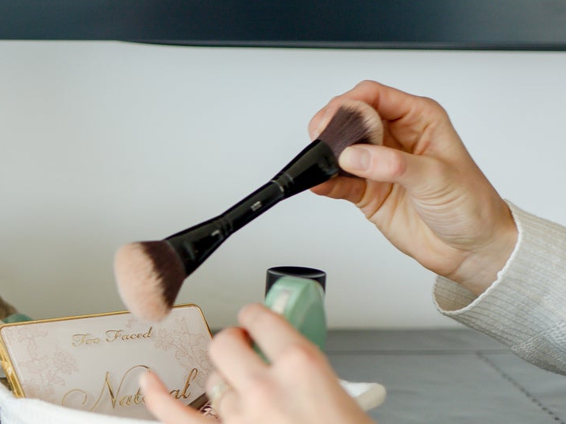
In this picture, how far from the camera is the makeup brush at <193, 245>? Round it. approximately 1.1 m
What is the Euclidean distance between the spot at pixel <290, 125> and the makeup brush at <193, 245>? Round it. approximately 0.5 m
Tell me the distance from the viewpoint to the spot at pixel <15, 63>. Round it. approximately 1.6 m
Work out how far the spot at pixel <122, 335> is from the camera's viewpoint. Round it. approximately 1.3 m
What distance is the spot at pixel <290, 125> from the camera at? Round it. approximately 1.6 m
